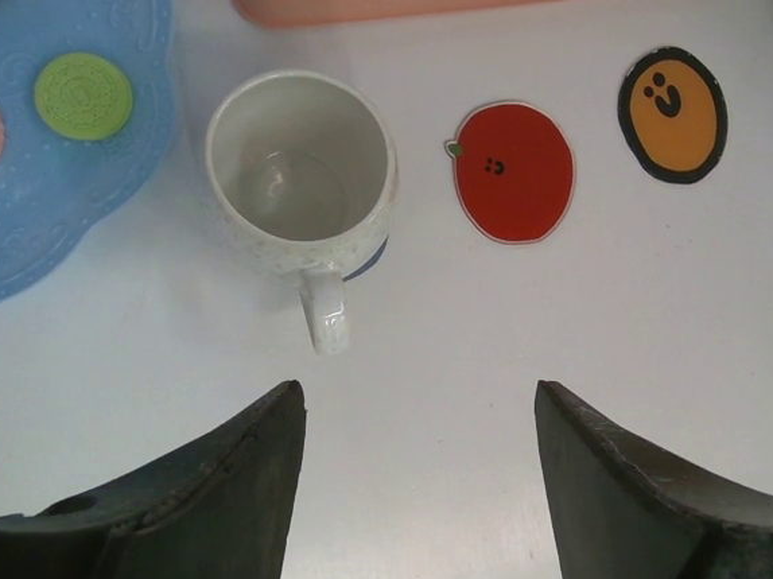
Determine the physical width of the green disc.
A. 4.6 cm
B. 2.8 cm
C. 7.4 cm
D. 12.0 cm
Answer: A
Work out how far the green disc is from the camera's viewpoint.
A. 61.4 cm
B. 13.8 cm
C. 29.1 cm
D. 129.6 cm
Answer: C
